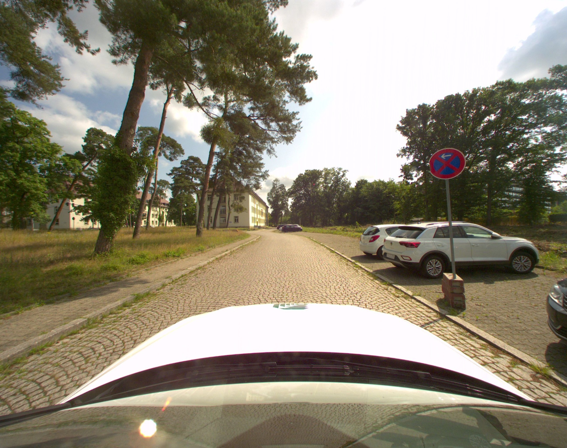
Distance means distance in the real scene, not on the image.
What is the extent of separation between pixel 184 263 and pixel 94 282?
329 cm

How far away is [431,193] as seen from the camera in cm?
4688

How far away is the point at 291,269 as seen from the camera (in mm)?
7415

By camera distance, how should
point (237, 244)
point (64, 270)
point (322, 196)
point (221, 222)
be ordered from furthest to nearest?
1. point (322, 196)
2. point (221, 222)
3. point (237, 244)
4. point (64, 270)

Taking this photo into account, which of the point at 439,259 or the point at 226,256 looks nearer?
the point at 439,259

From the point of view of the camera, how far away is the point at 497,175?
42056 millimetres

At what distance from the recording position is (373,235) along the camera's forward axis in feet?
30.2

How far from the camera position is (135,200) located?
27.9ft

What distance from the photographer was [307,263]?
337 inches

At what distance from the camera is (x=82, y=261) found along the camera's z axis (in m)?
7.36

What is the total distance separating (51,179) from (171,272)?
43.5 m

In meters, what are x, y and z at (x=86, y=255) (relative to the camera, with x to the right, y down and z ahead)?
(-7.92, 1.28, 8.37)

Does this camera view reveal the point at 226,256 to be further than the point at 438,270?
Yes

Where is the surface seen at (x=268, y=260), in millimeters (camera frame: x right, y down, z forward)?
(-808, 1606, 9159)

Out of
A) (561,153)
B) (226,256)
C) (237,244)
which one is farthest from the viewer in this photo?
(561,153)

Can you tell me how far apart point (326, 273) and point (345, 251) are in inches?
223

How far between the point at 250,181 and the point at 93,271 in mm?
31015

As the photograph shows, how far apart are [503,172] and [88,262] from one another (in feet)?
202

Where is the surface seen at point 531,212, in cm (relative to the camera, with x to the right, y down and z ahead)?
(3825, -161, 3328)

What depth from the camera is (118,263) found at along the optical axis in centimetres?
693

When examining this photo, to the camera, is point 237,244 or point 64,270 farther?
point 237,244

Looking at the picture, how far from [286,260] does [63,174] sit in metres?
46.3

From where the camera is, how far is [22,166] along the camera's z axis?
29.2 meters
